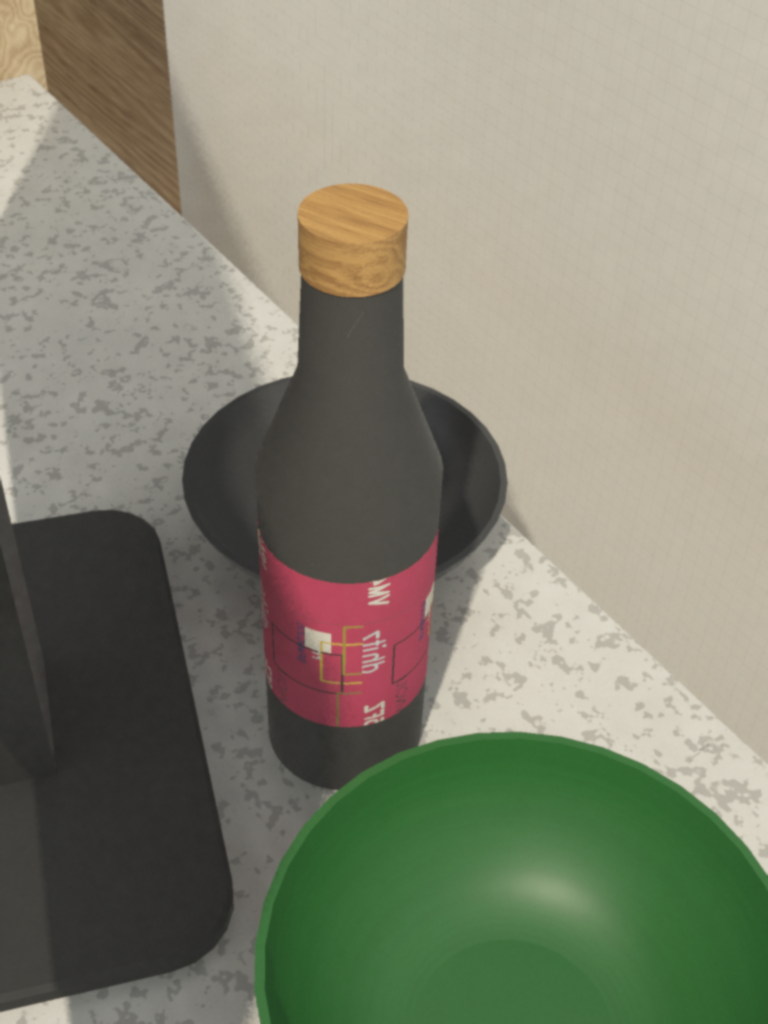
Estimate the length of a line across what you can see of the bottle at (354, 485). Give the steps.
True span ≈ 5.8 cm
Endpoints: (256, 490), (441, 482)
Apparent span = sqrt((441 - 256)^2 + (490 - 482)^2) = 185 px
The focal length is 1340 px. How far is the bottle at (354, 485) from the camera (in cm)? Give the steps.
Distance = focal length * true span / apparent span = 1340 * 5.8 / 185 = 42.0 cm
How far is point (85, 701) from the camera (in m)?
0.517
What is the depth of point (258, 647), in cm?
55.1
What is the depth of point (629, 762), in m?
0.449
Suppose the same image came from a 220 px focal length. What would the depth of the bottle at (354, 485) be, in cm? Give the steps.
Distance = focal length * true span / apparent span = 220 * 5.8 / 185 = 6.9 cm
